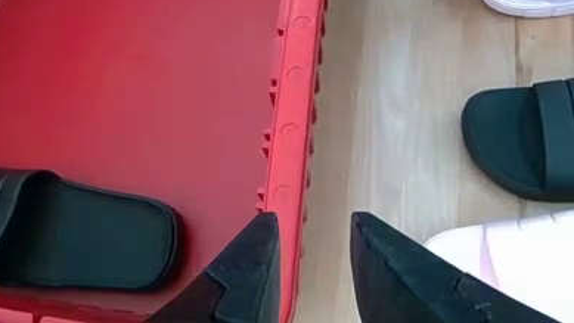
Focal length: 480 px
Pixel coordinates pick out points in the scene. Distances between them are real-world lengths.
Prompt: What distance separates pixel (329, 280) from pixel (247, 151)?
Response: 14 centimetres

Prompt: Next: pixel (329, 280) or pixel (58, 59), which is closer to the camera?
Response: pixel (329, 280)

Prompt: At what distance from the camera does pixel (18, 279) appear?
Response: 41 centimetres

